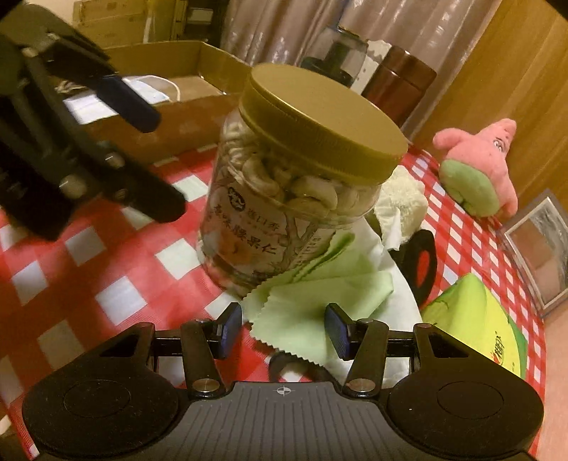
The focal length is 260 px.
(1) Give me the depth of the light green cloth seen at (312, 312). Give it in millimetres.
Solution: Estimated at 157 mm.
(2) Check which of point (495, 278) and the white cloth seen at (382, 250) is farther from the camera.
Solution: Point (495, 278) is farther.
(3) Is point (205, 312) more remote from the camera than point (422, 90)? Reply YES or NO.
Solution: NO.
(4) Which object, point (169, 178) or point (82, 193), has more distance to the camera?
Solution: Point (169, 178), by depth.
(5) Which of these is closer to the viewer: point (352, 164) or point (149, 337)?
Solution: Point (149, 337) is closest.
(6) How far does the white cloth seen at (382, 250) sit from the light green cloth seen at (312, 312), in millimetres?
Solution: It's about 76 mm.
